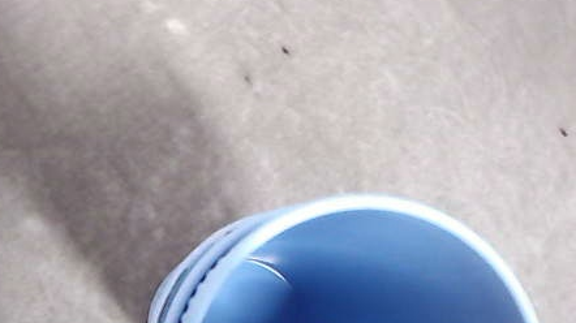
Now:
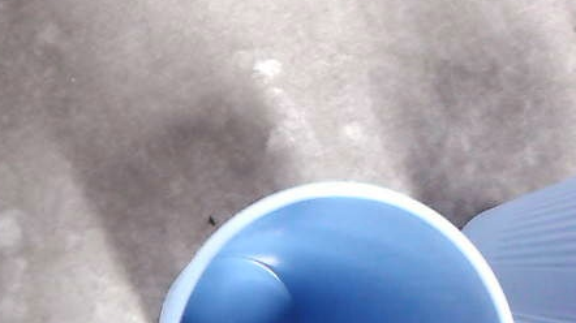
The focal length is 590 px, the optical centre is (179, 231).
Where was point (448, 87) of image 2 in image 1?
[125, 161]
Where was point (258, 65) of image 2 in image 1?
out of view
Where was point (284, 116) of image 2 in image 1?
out of view
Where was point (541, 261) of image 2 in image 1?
out of view
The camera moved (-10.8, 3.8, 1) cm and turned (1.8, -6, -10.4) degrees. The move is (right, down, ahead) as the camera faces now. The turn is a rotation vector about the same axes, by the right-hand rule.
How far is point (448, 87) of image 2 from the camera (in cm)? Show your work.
Same point in image 1: (125, 161)
Lens distortion: small
Without the rotation = (125, 161) rotated by (-1.8, 6, 10.4) degrees = (198, 177)
Disparity in x = 198 − 448 = -250 px
Pixels from centre = 198 − 179 = 19 px
Depth = (focal length × move right − pixels from centre × move ahead) ÷ disparity = (590 × (-10.8) − 19 × 1) ÷ (-250) = (-6372 − 19) ÷ (-250) = -6391 ÷ (-250) = 25.6 cm
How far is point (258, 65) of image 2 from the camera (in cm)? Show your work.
Same point in image 1: out of view, so can't triangulate
Estimated depth ≈ 24.6 cm
